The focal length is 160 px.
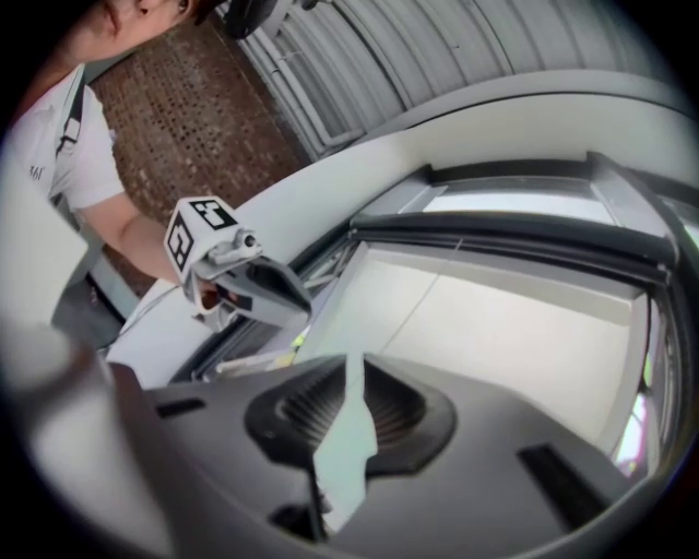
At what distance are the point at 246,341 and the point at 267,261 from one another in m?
0.407

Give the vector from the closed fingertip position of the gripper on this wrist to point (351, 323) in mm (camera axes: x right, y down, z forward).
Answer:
(0, 107, 421)

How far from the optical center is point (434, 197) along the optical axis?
3.147 feet

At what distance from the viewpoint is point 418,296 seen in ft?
1.353

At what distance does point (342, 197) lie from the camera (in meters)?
0.618

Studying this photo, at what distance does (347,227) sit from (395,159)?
19.67 inches

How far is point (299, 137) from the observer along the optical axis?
1342mm

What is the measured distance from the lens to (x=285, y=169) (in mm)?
1422

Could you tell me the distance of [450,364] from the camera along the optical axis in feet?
0.938

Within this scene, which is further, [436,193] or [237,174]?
[237,174]

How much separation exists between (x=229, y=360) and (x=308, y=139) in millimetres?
1742

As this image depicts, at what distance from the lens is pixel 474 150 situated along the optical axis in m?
0.618

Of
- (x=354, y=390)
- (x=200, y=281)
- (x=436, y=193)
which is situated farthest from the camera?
(x=436, y=193)

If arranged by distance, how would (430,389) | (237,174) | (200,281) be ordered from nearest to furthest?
(430,389)
(200,281)
(237,174)

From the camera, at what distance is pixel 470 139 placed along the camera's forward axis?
59.1cm

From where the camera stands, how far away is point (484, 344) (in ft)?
0.853

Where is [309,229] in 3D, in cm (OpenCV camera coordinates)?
(-15.8, -16.4, 57.3)

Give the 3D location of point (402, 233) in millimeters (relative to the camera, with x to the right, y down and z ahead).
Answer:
(127, -109, 409)

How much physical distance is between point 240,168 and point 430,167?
158.0 centimetres

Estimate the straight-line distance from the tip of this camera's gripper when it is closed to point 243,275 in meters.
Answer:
0.131

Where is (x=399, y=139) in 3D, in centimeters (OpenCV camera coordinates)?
(24.7, -73.2, 71.9)

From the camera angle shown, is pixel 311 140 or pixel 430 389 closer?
pixel 430 389

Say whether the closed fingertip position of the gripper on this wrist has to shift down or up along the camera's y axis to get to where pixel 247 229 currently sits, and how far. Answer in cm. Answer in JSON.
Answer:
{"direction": "up", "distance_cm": 10.9}

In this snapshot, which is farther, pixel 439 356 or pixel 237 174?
pixel 237 174

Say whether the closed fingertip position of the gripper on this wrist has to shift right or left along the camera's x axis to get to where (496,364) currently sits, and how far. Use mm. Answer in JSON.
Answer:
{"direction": "right", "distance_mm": 275}

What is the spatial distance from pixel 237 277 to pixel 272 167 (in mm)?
1729

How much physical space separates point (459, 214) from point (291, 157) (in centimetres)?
176.8
